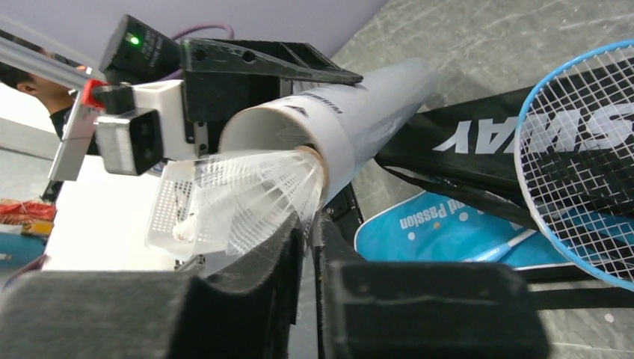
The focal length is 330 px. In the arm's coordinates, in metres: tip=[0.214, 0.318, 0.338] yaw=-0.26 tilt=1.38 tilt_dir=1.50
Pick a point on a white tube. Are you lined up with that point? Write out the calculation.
White tube: at (339, 117)
Spot straight below the gripper: (515, 282)
Error right in the image ≈ 0.010 m (as if seen from straight overhead; perspective puts the point's pixel left of the landing spot)
Error up in the image ≈ 0.056 m
Image right, in the arm's axes = (cos(yaw), sin(yaw)) = (cos(-0.26), sin(-0.26)) = (0.966, -0.257)
Image up, in the arm's axes = (-sin(yaw), cos(yaw)) = (0.257, 0.966)
Move = error right * image right + error up * image up = 0.010 * (0.966, -0.257) + 0.056 * (0.257, 0.966) = (0.024, 0.052) m
Goal = tip + move = (0.214, 0.318) + (0.024, 0.052) = (0.238, 0.370) m
Length of the move = sqrt(0.024^2 + 0.052^2) = 0.057 m
Lined up (within 0.02 m)? 0.057 >= 0.02, so no
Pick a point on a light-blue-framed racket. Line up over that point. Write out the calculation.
Light-blue-framed racket: at (573, 140)
Spot straight below the gripper: (515, 282)
Error right in the image ≈ 0.092 m
Error up in the image ≈ 0.133 m
Image right, in the arm's axes = (cos(yaw), sin(yaw)) = (cos(-0.26), sin(-0.26)) = (0.966, -0.257)
Image up, in the arm's axes = (-sin(yaw), cos(yaw)) = (0.257, 0.966)
Move = error right * image right + error up * image up = 0.092 * (0.966, -0.257) + 0.133 * (0.257, 0.966) = (0.123, 0.105) m
Goal = tip + move = (0.214, 0.318) + (0.123, 0.105) = (0.337, 0.423) m
Length of the move = sqrt(0.123^2 + 0.105^2) = 0.162 m
Lined up before moving (within 0.02 m)? 0.162 >= 0.02, so no
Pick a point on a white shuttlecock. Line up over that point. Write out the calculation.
White shuttlecock: at (256, 186)
Spot straight below the gripper: (515, 282)
Error right in the image ≈ -0.027 m
Error up in the image ≈ 0.021 m
Image right, in the arm's axes = (cos(yaw), sin(yaw)) = (cos(-0.26), sin(-0.26)) = (0.966, -0.257)
Image up, in the arm's axes = (-sin(yaw), cos(yaw)) = (0.257, 0.966)
Move = error right * image right + error up * image up = -0.027 * (0.966, -0.257) + 0.021 * (0.257, 0.966) = (-0.021, 0.027) m
Goal = tip + move = (0.214, 0.318) + (-0.021, 0.027) = (0.193, 0.345) m
Length of the move = sqrt((-0.021)^2 + 0.027^2) = 0.034 m
Lined up before moving (within 0.02 m)? 0.034 >= 0.02, so no
